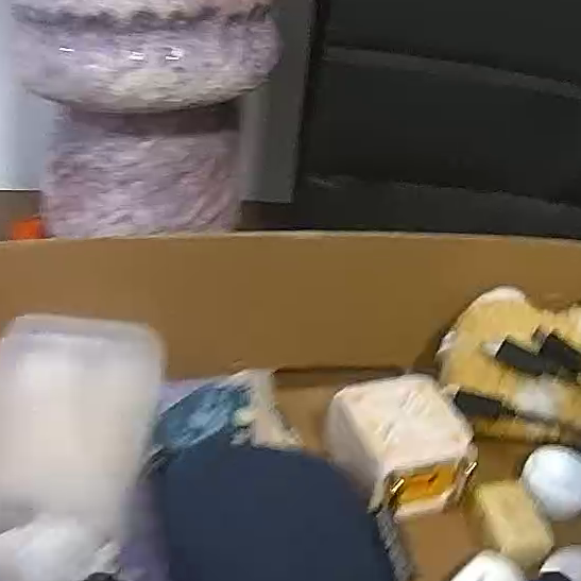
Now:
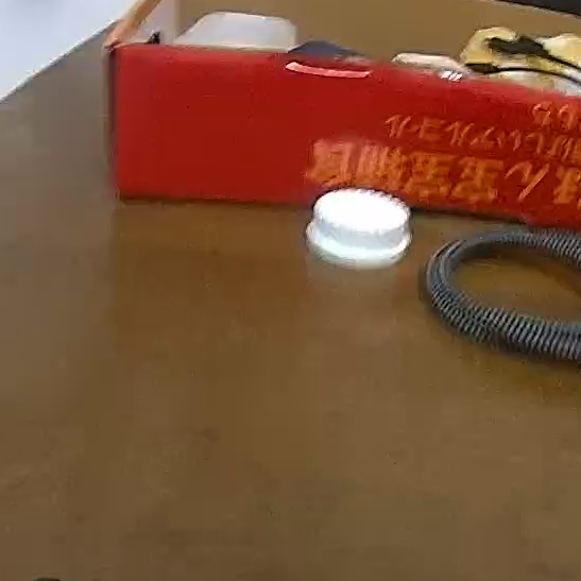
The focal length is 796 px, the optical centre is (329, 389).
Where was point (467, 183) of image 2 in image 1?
out of view
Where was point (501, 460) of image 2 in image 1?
out of view
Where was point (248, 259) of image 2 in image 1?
out of view
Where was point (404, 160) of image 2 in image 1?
out of view
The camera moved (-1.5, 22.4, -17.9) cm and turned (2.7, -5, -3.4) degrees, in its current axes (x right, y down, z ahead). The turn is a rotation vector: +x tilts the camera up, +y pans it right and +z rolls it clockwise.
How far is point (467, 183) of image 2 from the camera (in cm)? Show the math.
In image 1: out of view, so can't triangulate
Depth ≈ 33.8 cm
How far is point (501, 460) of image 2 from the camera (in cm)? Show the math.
In image 1: out of view, so can't triangulate
Depth ≈ 22.8 cm
